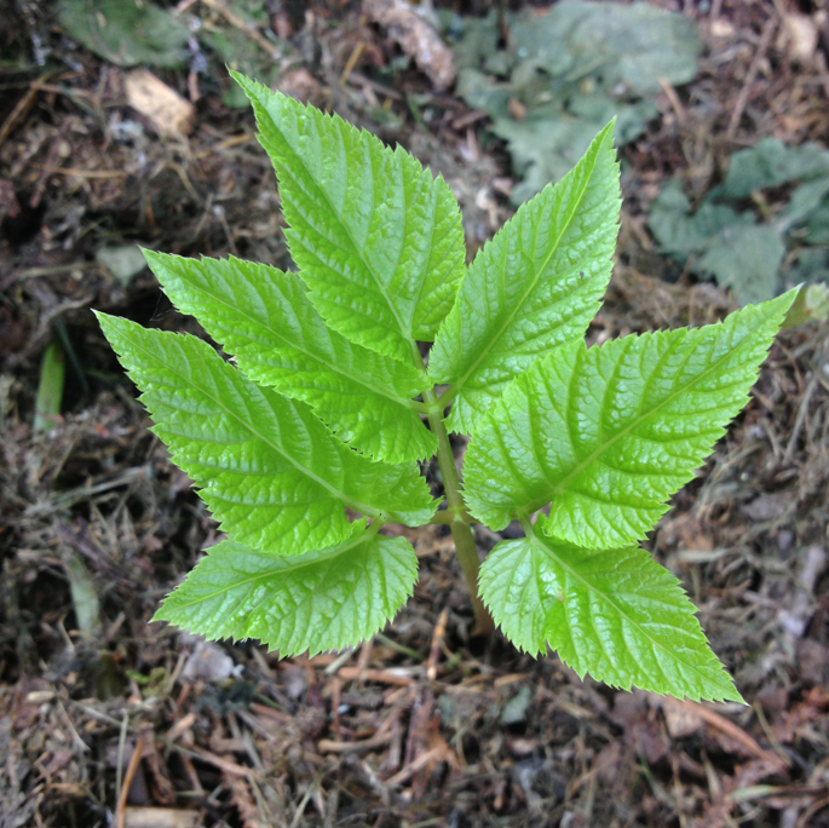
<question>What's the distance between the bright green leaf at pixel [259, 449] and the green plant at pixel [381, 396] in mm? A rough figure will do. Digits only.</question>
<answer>30</answer>
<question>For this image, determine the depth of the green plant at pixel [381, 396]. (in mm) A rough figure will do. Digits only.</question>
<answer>195</answer>
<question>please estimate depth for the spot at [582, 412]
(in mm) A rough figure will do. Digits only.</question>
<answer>175</answer>
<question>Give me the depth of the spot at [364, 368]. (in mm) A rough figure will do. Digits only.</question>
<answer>192</answer>
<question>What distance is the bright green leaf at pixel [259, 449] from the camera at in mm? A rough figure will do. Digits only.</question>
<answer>186</answer>
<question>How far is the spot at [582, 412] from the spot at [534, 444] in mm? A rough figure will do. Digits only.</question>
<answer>14</answer>
